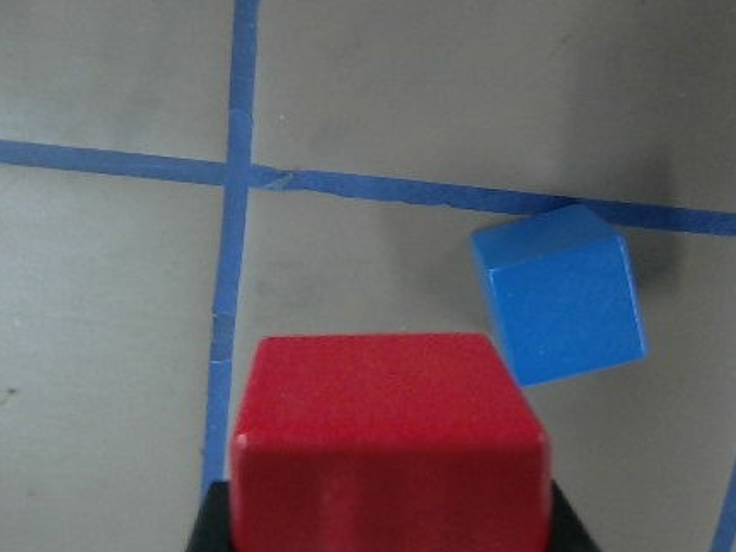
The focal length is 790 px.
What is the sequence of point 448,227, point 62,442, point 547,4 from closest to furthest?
point 547,4
point 448,227
point 62,442

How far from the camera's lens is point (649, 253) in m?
0.336

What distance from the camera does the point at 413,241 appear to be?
33.2 centimetres

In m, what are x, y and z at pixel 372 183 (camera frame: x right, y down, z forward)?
(0.002, -0.038, 0.324)

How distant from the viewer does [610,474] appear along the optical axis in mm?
368

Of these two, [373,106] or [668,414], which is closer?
[373,106]

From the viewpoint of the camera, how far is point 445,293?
339 millimetres

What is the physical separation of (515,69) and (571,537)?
0.218m

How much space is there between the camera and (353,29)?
305mm

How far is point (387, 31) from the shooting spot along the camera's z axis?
305 mm

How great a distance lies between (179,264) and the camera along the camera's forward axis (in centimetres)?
33.3

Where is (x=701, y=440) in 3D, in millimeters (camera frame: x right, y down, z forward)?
(147, 72, 364)

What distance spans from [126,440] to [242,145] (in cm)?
14.7

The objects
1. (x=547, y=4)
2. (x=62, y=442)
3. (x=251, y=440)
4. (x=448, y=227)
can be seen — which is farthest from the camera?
(x=62, y=442)

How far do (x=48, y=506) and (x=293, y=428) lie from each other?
0.964 ft

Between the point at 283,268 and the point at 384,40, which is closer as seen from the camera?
the point at 384,40

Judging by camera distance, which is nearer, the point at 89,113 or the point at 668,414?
the point at 89,113

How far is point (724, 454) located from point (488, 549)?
27.8cm

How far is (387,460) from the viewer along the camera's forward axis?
0.123 m

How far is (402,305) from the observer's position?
13.42 inches

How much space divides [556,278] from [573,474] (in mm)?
124

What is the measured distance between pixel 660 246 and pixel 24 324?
272 mm

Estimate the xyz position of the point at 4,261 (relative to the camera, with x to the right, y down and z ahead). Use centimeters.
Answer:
(-15.6, -0.6, 33.1)
